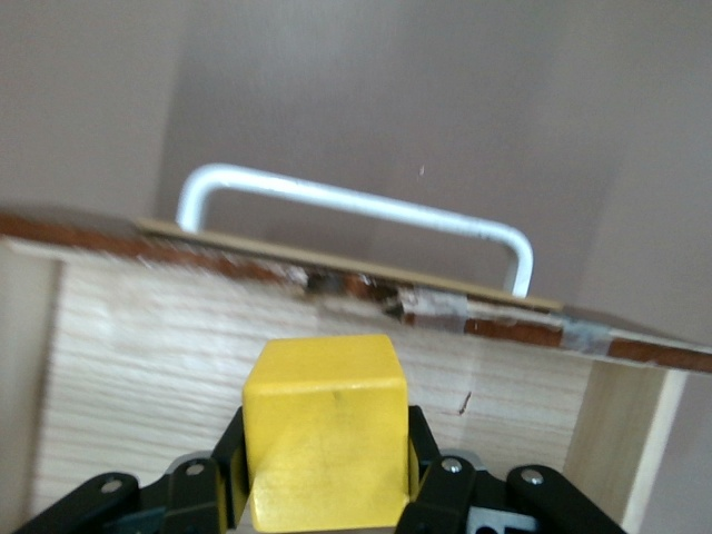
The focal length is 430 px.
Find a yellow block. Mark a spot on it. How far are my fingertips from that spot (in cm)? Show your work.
Where the fingertips would meet: pixel (330, 425), depth ≈ 16.4 cm
Yellow block: pixel (326, 427), depth ≈ 13.7 cm
Ahead = object depth - fingertip depth = 13.7 - 16.4 = -2.7 cm
Right of the fingertips ≈ 0.0 cm
Down from the fingertips ≈ -0.9 cm
Total distance = √(ahead² + right² + down²) = √((-2.7)² + 0.0² + (-0.9)²) = 2.8 cm
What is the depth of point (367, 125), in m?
0.332
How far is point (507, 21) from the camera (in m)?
0.324
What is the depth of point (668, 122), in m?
0.346
